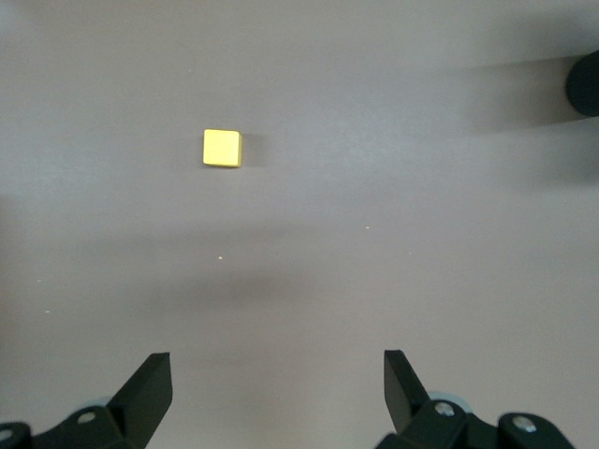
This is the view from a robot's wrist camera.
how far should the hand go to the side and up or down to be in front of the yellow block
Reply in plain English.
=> Needs 103 mm to the left and 135 mm up to point at the yellow block.
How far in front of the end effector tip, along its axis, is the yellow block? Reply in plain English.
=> About 382 mm along the axis.
